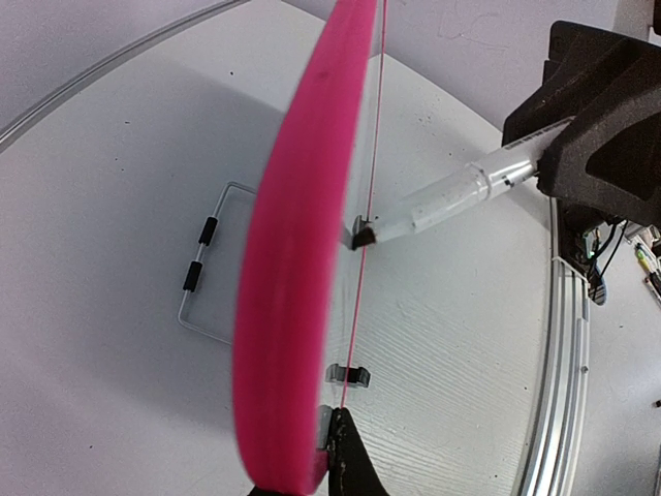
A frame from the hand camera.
From the lens, pixel (589, 411) is about 35.8cm away.
In this image, the depth of pixel (131, 22) is roughly 41.5cm.
The vector from pixel (589, 411) to pixel (131, 22) has a length of 89.0cm.
The picture puts pixel (53, 456) at a depth of 18.4cm.
Pixel (541, 16) is at a depth of 45.7cm.
The camera's distance to pixel (116, 86) comes out to 37.5cm.
The distance separating pixel (116, 86) and pixel (453, 168) is roughly 49.4cm.
